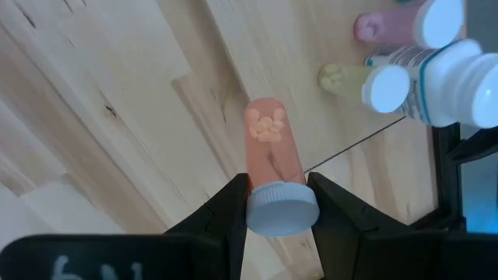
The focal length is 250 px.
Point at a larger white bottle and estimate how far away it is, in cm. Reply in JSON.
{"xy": [454, 72], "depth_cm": 14.2}
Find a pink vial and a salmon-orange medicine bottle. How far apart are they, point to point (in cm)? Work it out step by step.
Pink vial: pixel (424, 22), depth ≈ 13.5 cm
Salmon-orange medicine bottle: pixel (282, 205), depth ≈ 8.4 cm
Gap across the image ≈ 11.9 cm
Depth gap = 13.5 − 8.4 = 5.1 cm
Total distance = √(gap across the image² + depth gap²) = √(11.9² + 5.1²) = 12.9 cm
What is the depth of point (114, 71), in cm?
19.3
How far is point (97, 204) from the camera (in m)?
0.227
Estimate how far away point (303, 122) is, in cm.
20.4
